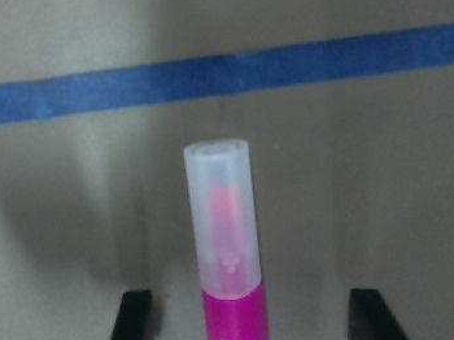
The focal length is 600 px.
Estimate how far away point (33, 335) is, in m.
0.163
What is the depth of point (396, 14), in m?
0.145
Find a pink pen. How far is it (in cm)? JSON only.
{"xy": [218, 170], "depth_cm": 14.6}
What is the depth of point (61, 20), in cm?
14.5
